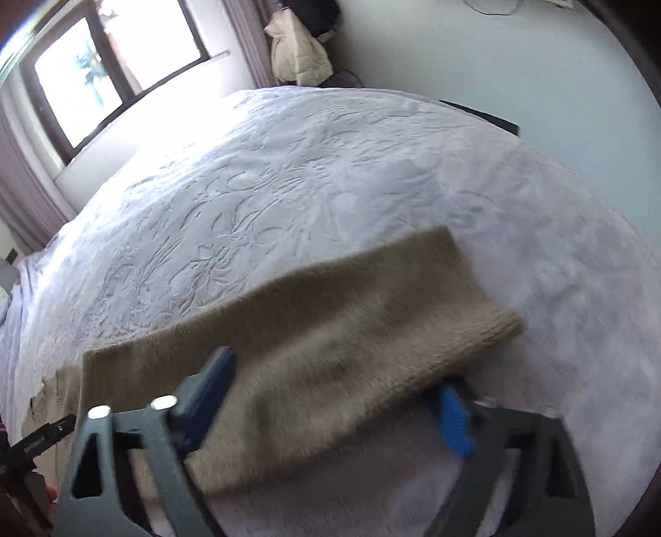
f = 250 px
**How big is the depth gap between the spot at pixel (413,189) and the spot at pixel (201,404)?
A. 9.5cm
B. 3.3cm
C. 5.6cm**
A.

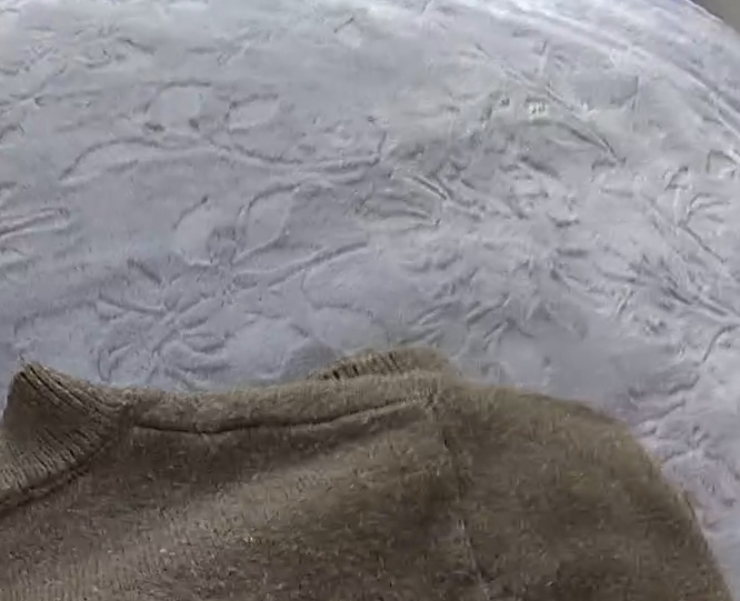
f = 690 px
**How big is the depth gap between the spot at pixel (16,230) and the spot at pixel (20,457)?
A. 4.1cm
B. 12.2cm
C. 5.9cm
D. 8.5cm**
D.

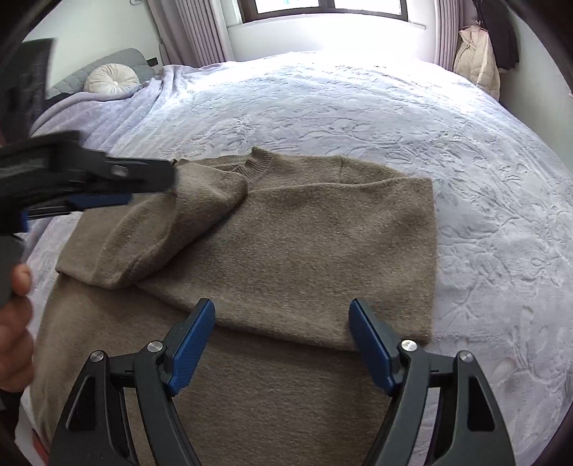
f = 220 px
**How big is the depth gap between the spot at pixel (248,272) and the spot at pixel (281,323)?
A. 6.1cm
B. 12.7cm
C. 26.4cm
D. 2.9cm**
D.

